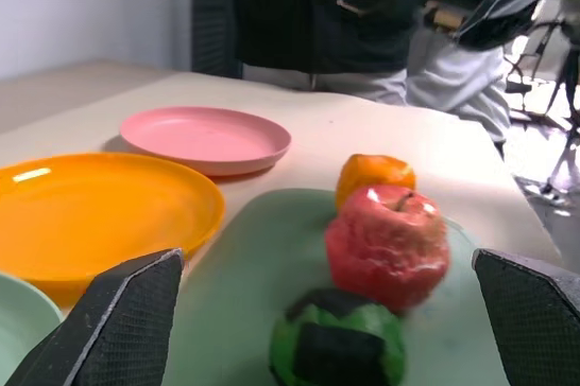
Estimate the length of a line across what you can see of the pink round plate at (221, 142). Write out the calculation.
Real size: about 18.8 cm
Edge pixels: (122, 133), (287, 148)
Apparent size = sqrt((287 - 122)^2 + (148 - 133)^2) = 166 px
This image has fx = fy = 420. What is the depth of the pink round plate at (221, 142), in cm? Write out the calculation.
Depth = focal length * real size / apparent size = 420 * 18.8 / 166 = 47.6 cm
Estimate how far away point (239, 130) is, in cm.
55.3
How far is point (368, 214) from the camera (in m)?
0.239
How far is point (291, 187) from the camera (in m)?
0.427
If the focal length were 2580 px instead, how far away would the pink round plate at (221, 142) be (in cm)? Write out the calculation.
Depth = focal length * real size / apparent size = 2580 * 18.8 / 166 = 292.2 cm
